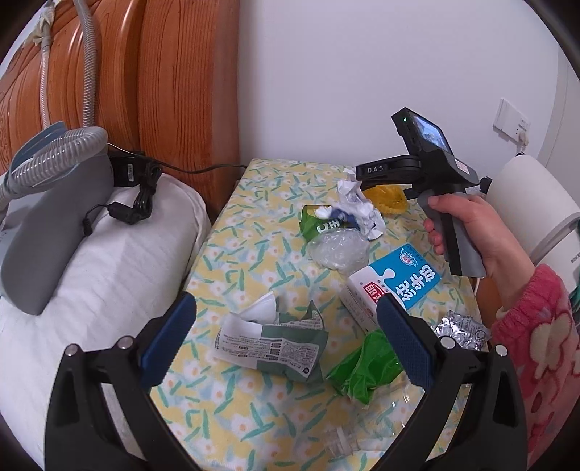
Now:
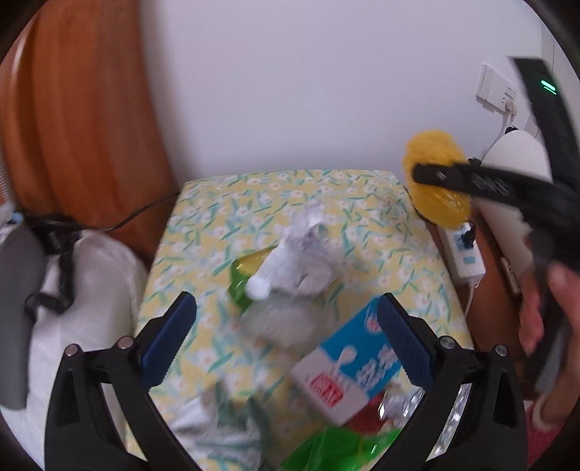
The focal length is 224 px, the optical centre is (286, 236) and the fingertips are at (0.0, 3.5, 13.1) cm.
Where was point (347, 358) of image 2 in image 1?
[388, 275]
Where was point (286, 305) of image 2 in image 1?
[341, 241]
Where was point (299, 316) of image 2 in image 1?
[350, 250]
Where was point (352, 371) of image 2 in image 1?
[393, 285]
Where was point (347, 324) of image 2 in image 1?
[387, 255]
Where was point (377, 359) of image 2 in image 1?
[409, 281]
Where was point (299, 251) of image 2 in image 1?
[354, 203]
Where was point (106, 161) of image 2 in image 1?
[206, 116]
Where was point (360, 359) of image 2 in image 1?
[398, 279]
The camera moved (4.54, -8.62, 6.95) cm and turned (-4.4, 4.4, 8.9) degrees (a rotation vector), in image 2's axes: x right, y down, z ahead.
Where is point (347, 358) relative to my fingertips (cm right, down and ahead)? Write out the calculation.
Same point in image 1: (388, 275)
Lens distortion: too large to triangulate
Depth ≈ 15.0 cm
Right of the camera ≈ 4.7 cm
Down from the camera ≈ 9.5 cm
From the fingertips = (right, down, depth) − fingertips = (4.7, 9.5, 15.0) − (0.0, 3.5, 13.1) = (4.7, 6.0, 1.9) cm
Between the fingers? no
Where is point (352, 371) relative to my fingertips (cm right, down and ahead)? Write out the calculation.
Same point in image 1: (393, 285)
Lens distortion: too large to triangulate
Depth ≈ 14.3 cm
Right of the camera ≈ 5.1 cm
Down from the camera ≈ 10.4 cm
From the fingertips = (right, down, depth) − fingertips = (5.1, 10.4, 14.3) − (0.0, 3.5, 13.1) = (5.1, 6.9, 1.2) cm
Between the fingers? no
